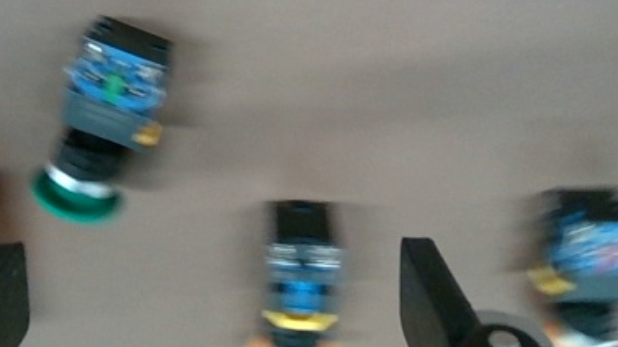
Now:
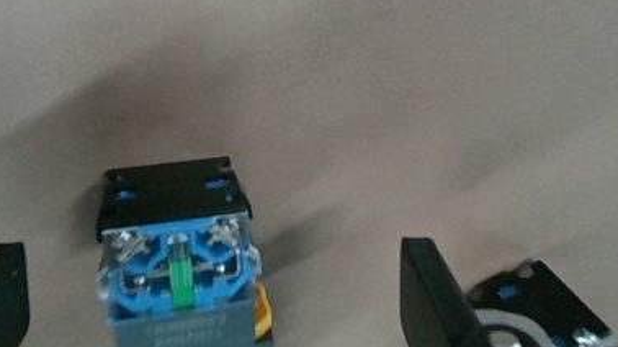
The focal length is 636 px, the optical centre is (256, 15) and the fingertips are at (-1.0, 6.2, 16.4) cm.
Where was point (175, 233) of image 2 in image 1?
[122, 58]
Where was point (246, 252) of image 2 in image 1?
[156, 90]
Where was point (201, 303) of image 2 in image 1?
[120, 105]
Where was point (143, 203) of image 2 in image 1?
[112, 37]
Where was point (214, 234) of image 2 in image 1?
[144, 71]
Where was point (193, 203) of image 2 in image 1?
[139, 51]
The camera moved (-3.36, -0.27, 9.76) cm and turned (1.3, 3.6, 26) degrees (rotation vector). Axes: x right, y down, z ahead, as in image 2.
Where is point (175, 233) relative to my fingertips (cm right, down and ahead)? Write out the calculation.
In image 1: (122, 58)
Lens distortion: small
Corrected for the turn = (122, 58) rotated by (-1.3, -3.6, -26) degrees = (117, 137)
Parallax in y = 137 − 233 = -96 px
Pixels from centre = 137 − 15 = 122 px
Depth = (focal length × move down − pixels from centre × move ahead) ÷ parallax = (636 × (-0.27) − 122 × 9.76) ÷ (-96) = (-171.72 − 1190.72) ÷ (-96) = -1362.44 ÷ (-96) = 14.2 cm
Right of the camera = (x − centre x) × depth ÷ focal length = (175 − 256) × 14.2 ÷ 636 = -1.8 cm
Down from the camera = (y − centre y) × depth ÷ focal length = (233 − 15) × 14.2 ÷ 636 = 4.9 cm
Offset = (right, down, depth) − fingertips = (-1.8, 4.9, 14.2) − (-1.0, 6.2, 16.4) = (-0.8, -1.3, -2.2) cm
Would the fingertips close on that exact spot? maybe
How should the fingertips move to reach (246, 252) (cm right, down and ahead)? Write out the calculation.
In image 1: (156, 90)
Lens distortion: small
Corrected for the turn = (156, 90) rotated by (-1.3, -3.6, -26) degrees = (163, 151)
Parallax in y = 151 − 252 = -101 px
Pixels from centre = 151 − 15 = 136 px
Depth = (focal length × move down − pixels from centre × move ahead) ÷ parallax = (636 × (-0.27) − 136 × 9.76) ÷ (-101) = (-171.72 − 1327.36) ÷ (-101) = -1499.08 ÷ (-101) = 14.8 cm
Right of the camera = (x − centre x) × depth ÷ focal length = (246 − 256) × 14.8 ÷ 636 = -0.2 cm
Down from the camera = (y − centre y) × depth ÷ focal length = (252 − 15) × 14.8 ÷ 636 = 5.5 cm
Offset = (right, down, depth) − fingertips = (-0.2, 5.5, 14.8) − (-1.0, 6.2, 16.4) = (0.8, -0.7, -1.6) cm
Would the fingertips close on that exact spot? yes
